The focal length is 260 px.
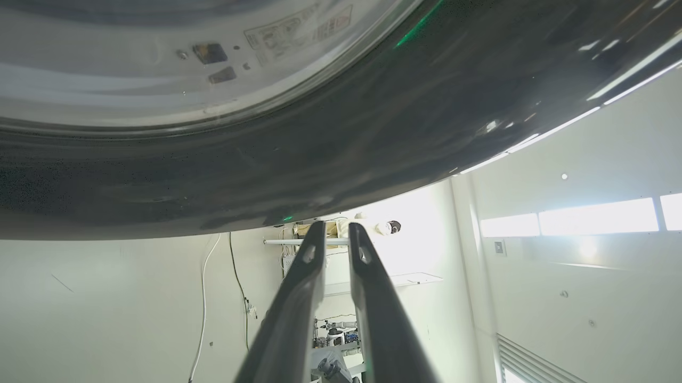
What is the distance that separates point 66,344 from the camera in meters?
0.47

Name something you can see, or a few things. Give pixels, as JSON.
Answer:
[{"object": "ring", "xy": [319, 148]}]

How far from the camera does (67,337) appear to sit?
48.1 centimetres
